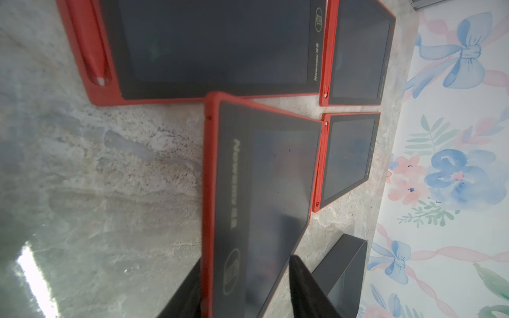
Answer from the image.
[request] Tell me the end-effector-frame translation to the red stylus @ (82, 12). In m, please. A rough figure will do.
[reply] 0.08m to the left / 0.11m up / 0.05m forward
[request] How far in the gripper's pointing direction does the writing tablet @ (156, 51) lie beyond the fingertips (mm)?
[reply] 64mm
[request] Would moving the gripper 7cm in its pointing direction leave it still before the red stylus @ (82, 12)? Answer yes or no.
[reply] no
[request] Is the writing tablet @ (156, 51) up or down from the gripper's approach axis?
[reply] up
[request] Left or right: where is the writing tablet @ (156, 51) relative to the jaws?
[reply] left
